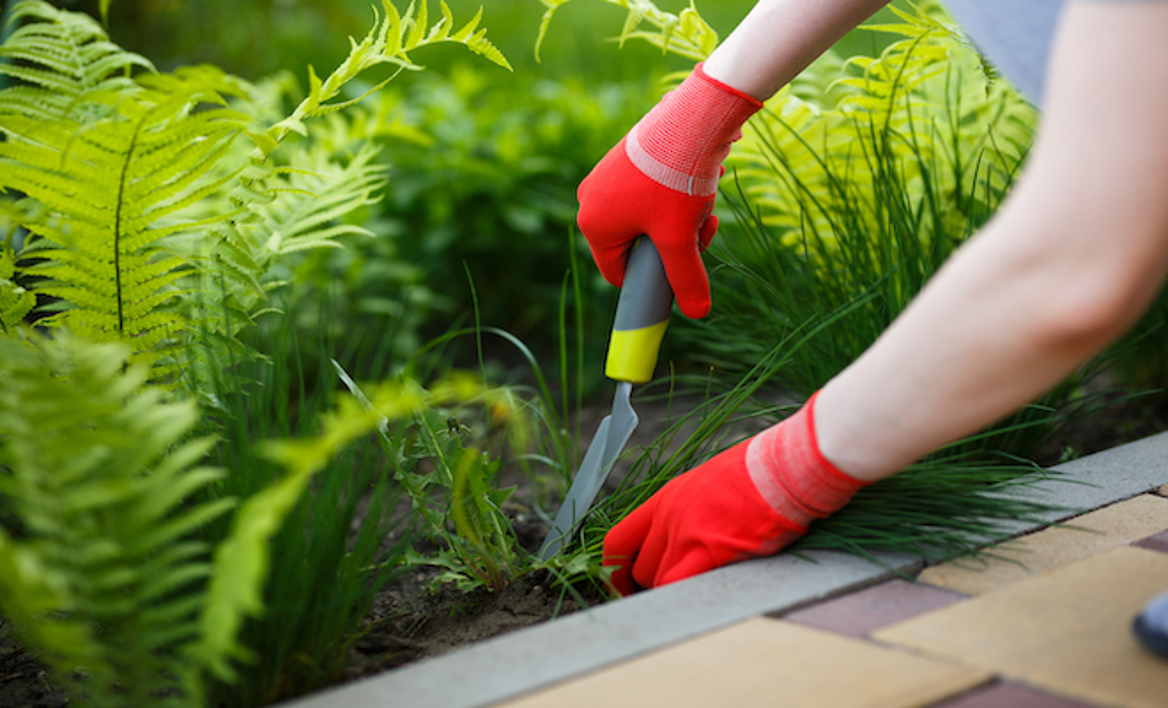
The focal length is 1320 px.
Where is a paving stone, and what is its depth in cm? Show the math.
Position in the image: (873, 607)
Opposite edges: (783, 618), (963, 595)
Size in the image = sqrt((963 - 783)^2 + (618 - 595)^2) = 181 px
Actual size: about 10.3 cm
Depth = focal length * actual size / size in the image = 1320 * 10.3 / 181 = 75.1 cm
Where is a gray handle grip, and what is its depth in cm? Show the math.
Position in the image: (639, 315)
Opposite edges: (630, 381), (652, 241)
Size in the image = sqrt((652 - 630)^2 + (381 - 241)^2) = 142 px
Actual size: about 9.7 cm
Depth = focal length * actual size / size in the image = 1320 * 9.7 / 142 = 90.2 cm
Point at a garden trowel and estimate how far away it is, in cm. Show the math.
Position in the image: (625, 372)
Opposite edges: (551, 556), (650, 241)
Size in the image = sqrt((650 - 551)^2 + (556 - 241)^2) = 330 px
Actual size: about 22.5 cm
Depth = focal length * actual size / size in the image = 1320 * 22.5 / 330 = 90.0 cm
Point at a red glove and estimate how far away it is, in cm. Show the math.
Position in the image: (730, 508)
Opposite edges: (606, 565), (825, 459)
Size in the image = sqrt((825 - 606)^2 + (565 - 459)^2) = 243 px
Actual size: about 14.7 cm
Depth = focal length * actual size / size in the image = 1320 * 14.7 / 243 = 79.9 cm
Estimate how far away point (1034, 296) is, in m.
0.624
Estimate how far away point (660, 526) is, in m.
0.828
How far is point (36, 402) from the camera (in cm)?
64.3
